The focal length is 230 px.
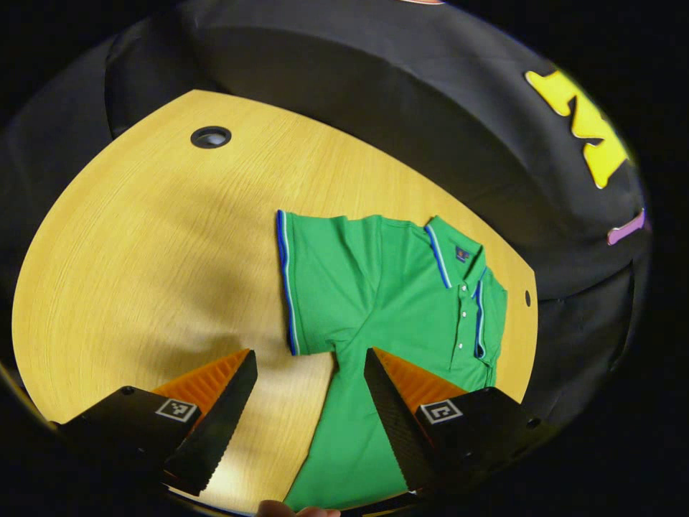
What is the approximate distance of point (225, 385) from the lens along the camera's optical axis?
0.09 meters

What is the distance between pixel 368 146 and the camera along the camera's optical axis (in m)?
0.34

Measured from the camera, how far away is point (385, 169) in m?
0.33

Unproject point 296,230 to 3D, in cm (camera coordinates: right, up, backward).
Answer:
(-4.5, 3.0, -21.2)

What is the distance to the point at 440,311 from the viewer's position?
0.27 meters

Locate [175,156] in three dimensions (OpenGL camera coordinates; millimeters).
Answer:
(-181, 131, -178)

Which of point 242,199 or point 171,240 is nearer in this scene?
point 171,240

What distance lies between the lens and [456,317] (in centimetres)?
28.7

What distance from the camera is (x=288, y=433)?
141mm

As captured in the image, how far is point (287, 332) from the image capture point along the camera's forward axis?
0.18m

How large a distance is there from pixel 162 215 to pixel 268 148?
156mm

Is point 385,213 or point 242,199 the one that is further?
point 385,213

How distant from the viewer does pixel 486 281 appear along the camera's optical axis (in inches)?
14.09

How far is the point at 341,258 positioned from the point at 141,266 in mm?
189

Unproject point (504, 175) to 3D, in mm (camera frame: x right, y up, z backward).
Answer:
(308, 176, -330)

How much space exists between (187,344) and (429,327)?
0.843 feet

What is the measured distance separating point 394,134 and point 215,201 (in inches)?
11.52

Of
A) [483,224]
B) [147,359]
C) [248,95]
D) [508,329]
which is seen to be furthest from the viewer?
[483,224]

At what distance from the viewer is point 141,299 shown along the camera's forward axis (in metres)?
0.13

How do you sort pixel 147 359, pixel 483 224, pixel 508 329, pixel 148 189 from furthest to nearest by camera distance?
pixel 483 224 → pixel 508 329 → pixel 148 189 → pixel 147 359

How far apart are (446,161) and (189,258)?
41.1 centimetres

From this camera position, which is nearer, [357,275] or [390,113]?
[357,275]

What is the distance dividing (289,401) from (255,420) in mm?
37
